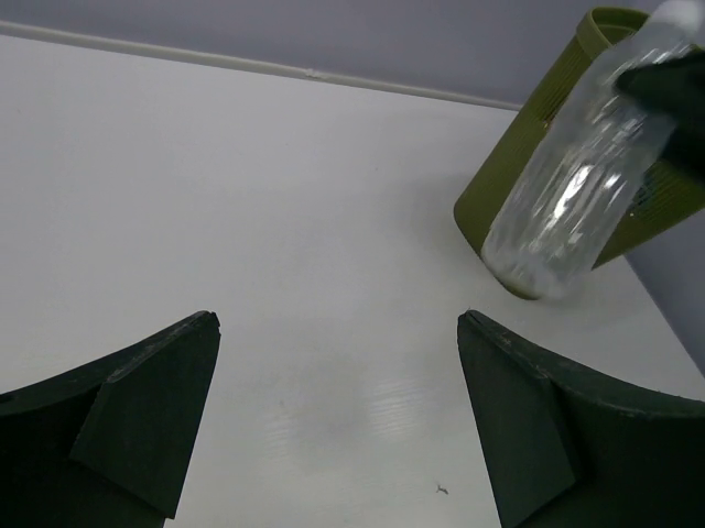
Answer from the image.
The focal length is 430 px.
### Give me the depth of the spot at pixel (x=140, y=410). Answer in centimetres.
9.5cm

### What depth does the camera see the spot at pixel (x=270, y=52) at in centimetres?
70.2cm

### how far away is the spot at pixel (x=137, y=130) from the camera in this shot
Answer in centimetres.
52.5cm

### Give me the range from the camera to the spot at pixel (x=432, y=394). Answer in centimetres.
48.0cm

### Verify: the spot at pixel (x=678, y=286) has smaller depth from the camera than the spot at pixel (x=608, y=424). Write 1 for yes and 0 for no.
0

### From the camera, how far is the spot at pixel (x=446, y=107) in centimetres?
82.2cm

